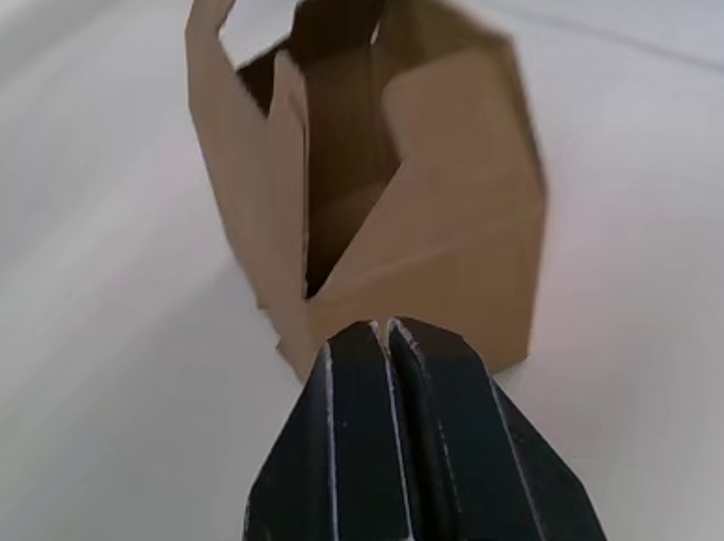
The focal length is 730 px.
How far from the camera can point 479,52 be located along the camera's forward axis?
0.167m

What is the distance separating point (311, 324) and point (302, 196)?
32 mm

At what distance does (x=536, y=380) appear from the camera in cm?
20.5

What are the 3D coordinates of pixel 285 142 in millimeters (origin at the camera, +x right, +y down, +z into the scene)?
(-16, -26, 152)

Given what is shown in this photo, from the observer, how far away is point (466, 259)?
0.168 meters

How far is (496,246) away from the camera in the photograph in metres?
0.170

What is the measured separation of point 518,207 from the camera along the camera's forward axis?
168 millimetres

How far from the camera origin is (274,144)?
157mm

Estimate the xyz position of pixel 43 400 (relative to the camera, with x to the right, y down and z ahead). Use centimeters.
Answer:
(-11.0, 4.5, 24.4)

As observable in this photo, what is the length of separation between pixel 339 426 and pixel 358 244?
9.1 centimetres

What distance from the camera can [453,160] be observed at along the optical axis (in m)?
0.160

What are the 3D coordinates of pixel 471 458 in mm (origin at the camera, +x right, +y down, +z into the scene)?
(10, 17, 66)

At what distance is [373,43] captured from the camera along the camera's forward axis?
0.763ft

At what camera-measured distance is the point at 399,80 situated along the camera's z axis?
161mm
